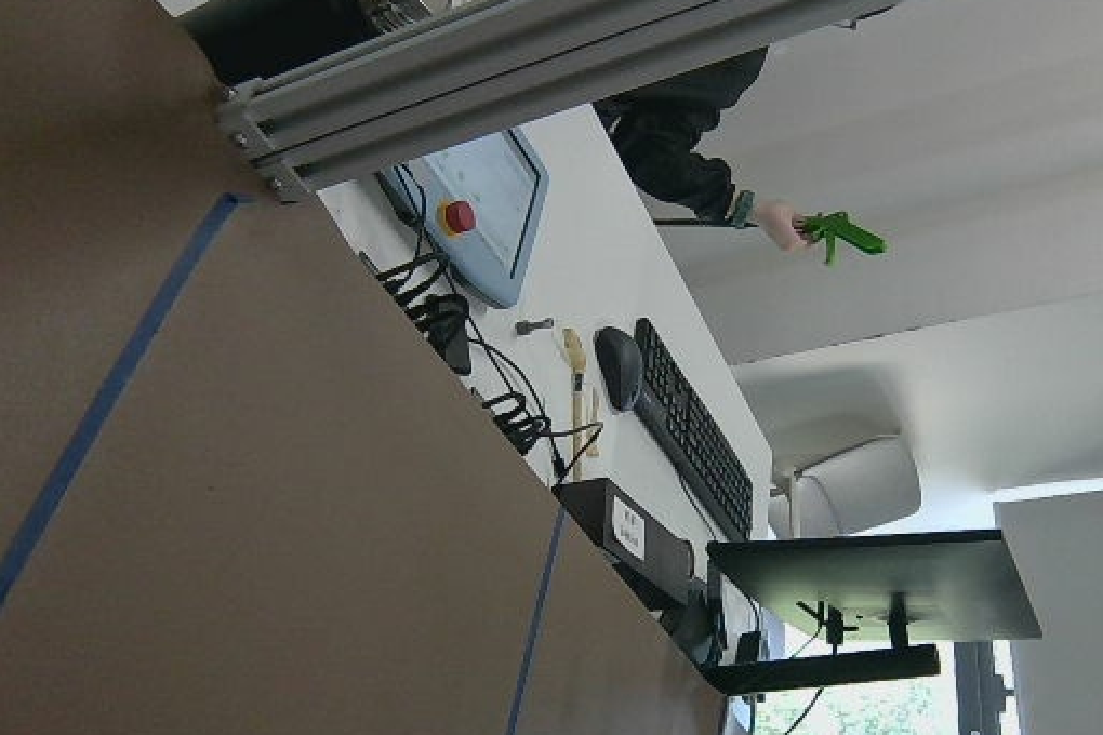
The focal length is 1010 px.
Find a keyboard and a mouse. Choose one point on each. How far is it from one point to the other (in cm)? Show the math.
Keyboard: pixel (671, 409), depth ≈ 141.2 cm
Mouse: pixel (619, 355), depth ≈ 124.9 cm
Gap across the image ≈ 8.8 cm
Depth gap = 141.2 − 124.9 = 16.3 cm
Distance = √(gap across the image² + depth gap²) = √(8.8² + 16.3²) = 18.5 cm
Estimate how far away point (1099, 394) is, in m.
2.494
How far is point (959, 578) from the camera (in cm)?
111.3
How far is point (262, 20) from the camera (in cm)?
59.2
